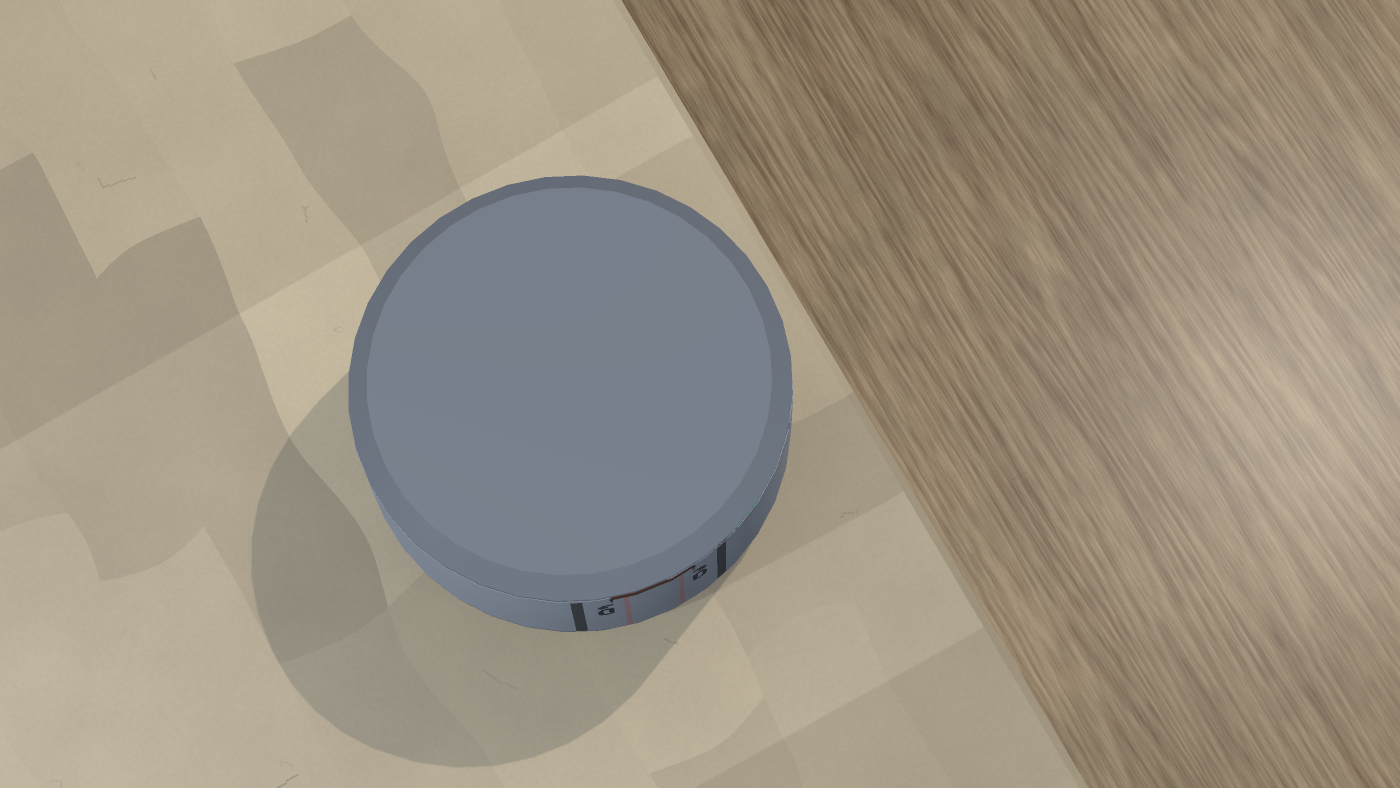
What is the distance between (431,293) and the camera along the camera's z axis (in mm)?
584

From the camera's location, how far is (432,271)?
1.919 ft

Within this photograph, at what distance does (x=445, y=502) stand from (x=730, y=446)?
54mm

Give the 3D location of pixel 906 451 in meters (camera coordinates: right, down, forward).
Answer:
(0.100, 0.028, 1.477)

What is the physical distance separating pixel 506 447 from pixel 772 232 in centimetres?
94.3

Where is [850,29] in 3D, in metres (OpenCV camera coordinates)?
(0.076, -0.184, 1.542)

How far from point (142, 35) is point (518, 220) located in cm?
10.4

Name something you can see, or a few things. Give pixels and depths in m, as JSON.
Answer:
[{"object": "can", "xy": [572, 402], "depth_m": 0.577}]

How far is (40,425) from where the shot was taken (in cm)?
61.3

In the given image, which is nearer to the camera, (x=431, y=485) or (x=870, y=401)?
(x=431, y=485)

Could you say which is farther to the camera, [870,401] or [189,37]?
[870,401]

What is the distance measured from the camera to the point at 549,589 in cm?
56.9

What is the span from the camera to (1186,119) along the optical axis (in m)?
1.525

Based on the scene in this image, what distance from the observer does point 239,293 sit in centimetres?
62.1

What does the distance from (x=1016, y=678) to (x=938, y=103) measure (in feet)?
3.137

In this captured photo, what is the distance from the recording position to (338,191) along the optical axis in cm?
62.7

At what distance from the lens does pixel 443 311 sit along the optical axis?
58.2cm

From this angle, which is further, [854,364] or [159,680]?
[854,364]
